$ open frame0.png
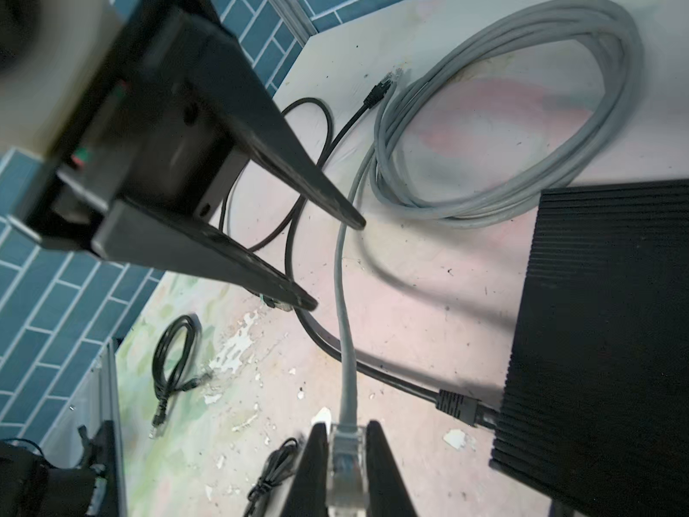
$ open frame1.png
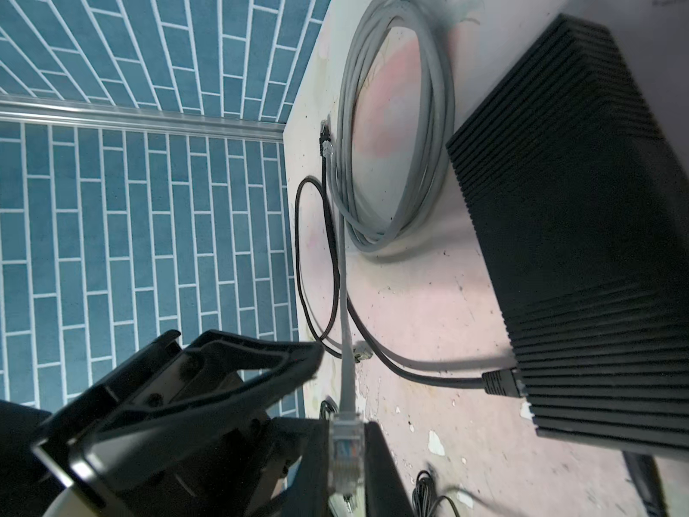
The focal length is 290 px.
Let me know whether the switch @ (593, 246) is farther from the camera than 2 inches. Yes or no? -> Yes
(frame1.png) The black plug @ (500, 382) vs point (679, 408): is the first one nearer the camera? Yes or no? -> No
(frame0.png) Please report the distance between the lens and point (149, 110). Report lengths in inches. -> 3 inches from the camera.
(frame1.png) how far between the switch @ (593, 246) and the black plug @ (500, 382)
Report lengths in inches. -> I get 3 inches.
